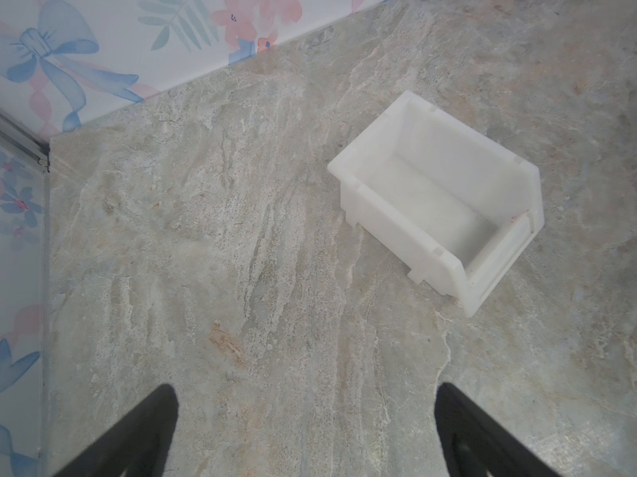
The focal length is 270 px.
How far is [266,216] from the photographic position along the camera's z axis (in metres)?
0.33

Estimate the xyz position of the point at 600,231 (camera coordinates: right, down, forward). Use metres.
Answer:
(0.297, -0.006, 0.297)

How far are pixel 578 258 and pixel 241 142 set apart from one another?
41.6 cm

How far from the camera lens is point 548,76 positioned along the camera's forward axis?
0.38m

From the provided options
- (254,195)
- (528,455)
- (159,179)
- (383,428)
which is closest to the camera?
(528,455)

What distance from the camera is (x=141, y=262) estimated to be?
1.053 ft

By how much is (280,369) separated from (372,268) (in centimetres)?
13.8

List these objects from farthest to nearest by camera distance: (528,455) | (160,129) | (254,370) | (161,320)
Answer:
(160,129) → (161,320) → (254,370) → (528,455)

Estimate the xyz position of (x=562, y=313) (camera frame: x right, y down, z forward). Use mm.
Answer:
(236, 69, 270)

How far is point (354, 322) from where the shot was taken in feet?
0.91

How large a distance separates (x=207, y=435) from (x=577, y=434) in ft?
1.07

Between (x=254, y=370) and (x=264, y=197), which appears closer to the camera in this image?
(x=254, y=370)

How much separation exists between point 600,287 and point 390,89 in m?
0.32

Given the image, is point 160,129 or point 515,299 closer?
point 515,299

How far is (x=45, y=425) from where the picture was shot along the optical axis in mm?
270

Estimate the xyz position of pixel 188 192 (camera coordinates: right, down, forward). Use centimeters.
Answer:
(-17.5, -5.7, 35.3)

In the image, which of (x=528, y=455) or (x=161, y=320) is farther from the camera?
(x=161, y=320)

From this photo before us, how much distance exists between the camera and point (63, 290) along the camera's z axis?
0.32 metres

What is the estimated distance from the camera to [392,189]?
32.9cm

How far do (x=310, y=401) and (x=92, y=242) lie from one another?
330 mm

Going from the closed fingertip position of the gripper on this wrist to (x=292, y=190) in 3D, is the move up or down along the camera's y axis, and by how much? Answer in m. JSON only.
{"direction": "up", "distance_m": 0.108}

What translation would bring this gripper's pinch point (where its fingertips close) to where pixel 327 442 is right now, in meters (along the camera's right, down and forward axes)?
(0.013, 0.122, 0.149)

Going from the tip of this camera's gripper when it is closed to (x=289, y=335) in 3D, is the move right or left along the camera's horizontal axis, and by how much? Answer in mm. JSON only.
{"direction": "left", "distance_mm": 26}

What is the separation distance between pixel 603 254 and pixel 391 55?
356 millimetres

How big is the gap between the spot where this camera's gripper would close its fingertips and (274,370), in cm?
19.3

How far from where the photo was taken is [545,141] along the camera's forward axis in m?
0.34

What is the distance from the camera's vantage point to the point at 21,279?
0.34 metres
